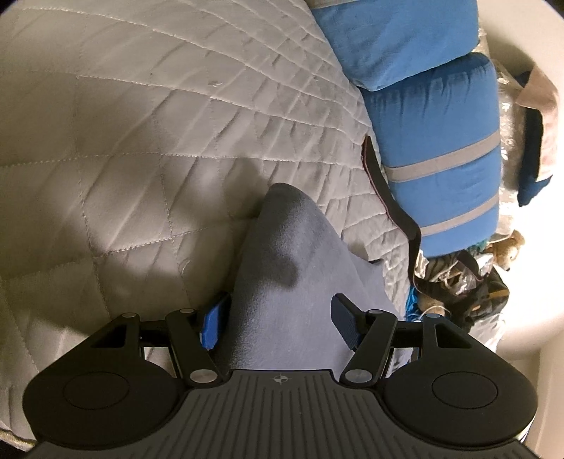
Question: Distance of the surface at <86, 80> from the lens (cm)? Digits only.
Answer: 8.8

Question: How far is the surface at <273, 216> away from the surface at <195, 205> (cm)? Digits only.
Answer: 5.0

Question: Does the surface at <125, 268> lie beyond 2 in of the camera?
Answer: Yes.

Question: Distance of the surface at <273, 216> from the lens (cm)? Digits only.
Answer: 16.9

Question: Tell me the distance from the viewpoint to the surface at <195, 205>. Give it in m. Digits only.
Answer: 0.150

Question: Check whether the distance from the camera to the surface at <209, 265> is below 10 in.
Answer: Yes.

